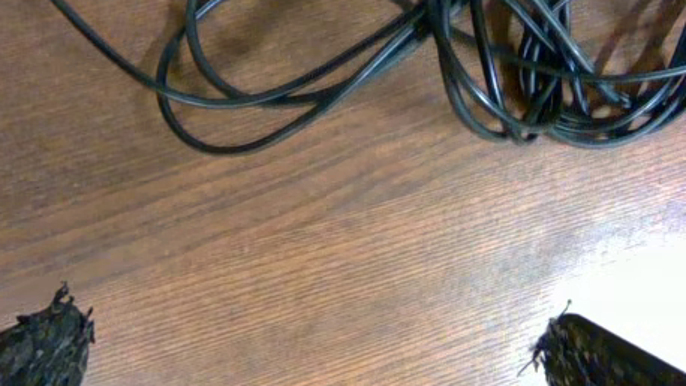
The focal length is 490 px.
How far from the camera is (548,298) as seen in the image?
7.85 inches

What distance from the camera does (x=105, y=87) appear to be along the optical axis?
0.169 metres

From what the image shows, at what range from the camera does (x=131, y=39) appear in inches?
6.66

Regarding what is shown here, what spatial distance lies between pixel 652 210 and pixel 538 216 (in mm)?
51

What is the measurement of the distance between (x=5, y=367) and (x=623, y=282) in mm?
212

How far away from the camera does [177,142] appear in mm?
174

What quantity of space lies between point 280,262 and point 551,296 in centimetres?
10.9

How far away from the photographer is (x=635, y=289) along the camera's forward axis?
0.205m

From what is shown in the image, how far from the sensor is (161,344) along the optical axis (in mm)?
176

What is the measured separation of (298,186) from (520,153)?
0.089m

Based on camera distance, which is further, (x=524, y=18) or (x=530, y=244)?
(x=530, y=244)

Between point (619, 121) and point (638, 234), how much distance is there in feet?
0.162

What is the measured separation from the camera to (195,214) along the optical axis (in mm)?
176

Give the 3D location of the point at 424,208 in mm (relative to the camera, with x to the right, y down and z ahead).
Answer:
(31, 6, 189)

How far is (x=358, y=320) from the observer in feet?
0.614

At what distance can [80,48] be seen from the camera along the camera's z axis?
16.7 centimetres

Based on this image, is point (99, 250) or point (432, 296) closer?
point (99, 250)

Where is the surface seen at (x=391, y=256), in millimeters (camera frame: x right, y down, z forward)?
(18, 24, 188)

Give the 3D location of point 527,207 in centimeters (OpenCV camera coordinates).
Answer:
(7.3, 0.5, 19.6)
